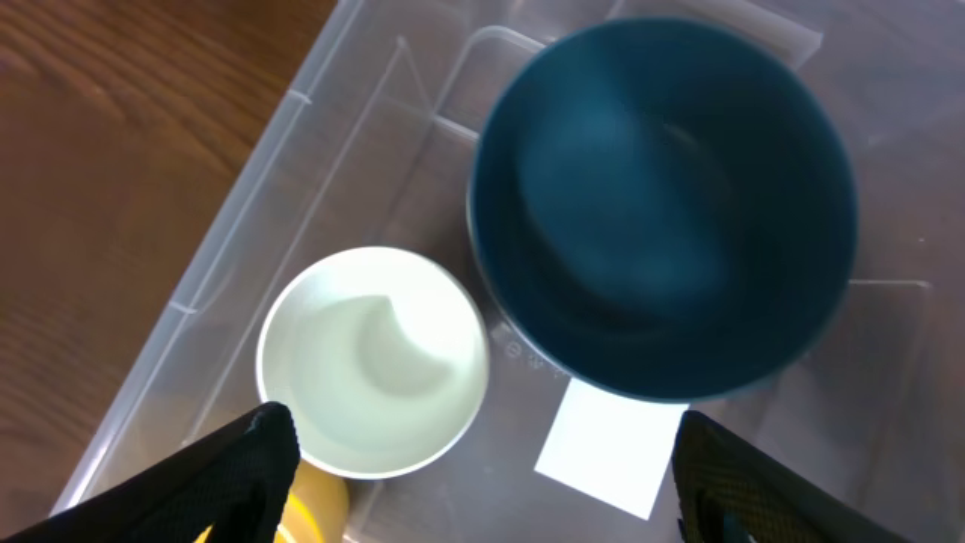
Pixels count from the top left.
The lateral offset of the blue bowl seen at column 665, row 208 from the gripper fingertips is 10.4 cm right.
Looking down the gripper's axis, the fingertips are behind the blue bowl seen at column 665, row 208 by 19.3 cm.
